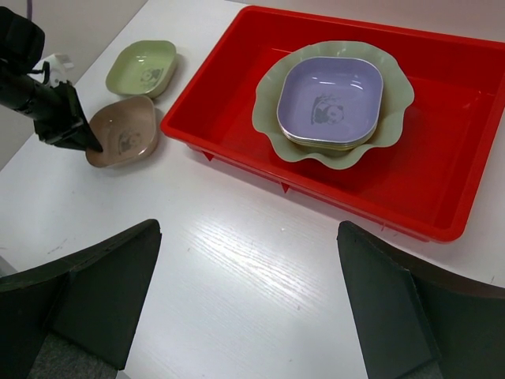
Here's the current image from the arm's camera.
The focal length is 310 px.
sideways offset of the green dish at <398, 91> from fingertips (metres) = 0.20 to the right
end effector to the green dish at <398, 91> axial (metres) = 0.30
